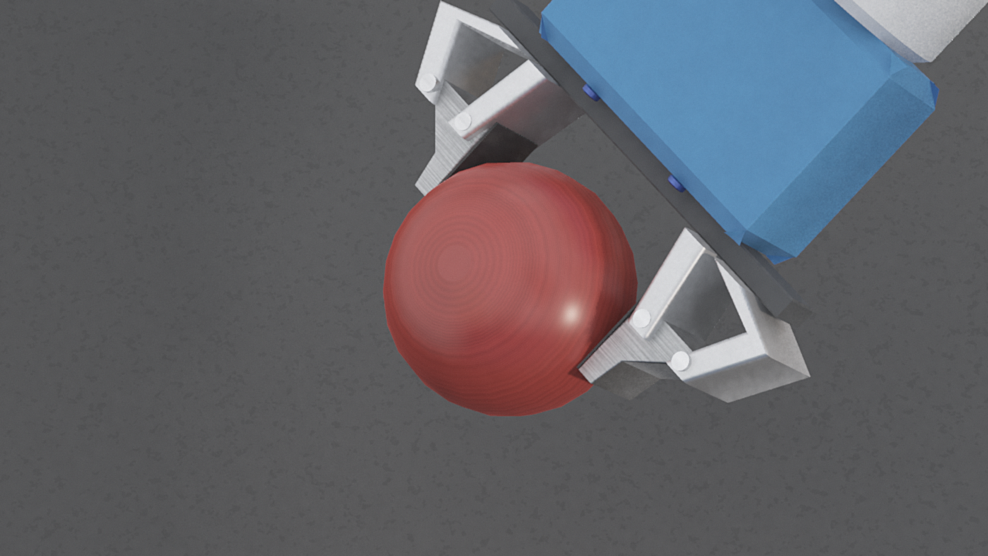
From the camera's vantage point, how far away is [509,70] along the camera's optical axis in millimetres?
1092

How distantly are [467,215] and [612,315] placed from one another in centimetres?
4.2

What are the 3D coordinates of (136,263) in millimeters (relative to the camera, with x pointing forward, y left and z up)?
(1051, 99, 4)

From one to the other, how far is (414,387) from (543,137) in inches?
4.35

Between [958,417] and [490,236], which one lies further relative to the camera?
[958,417]

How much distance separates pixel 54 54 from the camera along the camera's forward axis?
3.596 ft

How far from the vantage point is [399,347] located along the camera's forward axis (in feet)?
2.997

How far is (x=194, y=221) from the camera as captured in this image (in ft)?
3.476

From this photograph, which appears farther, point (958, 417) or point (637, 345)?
point (958, 417)

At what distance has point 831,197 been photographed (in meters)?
0.896

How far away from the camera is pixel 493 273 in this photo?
2.922 ft

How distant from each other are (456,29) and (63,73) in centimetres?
19.5

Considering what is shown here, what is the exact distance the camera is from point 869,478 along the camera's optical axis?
3.305ft

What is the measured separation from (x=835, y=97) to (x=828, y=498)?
160mm

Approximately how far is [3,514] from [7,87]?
0.147 meters

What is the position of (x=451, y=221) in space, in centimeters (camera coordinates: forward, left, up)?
(89.9, 1.0, 1.3)

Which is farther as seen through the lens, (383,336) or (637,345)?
(383,336)

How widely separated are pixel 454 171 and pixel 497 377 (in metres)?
0.059

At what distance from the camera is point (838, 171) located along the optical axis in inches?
35.02

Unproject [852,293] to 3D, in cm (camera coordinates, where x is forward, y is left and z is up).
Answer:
(104.4, -9.9, -0.4)

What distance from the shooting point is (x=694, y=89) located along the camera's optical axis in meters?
0.897
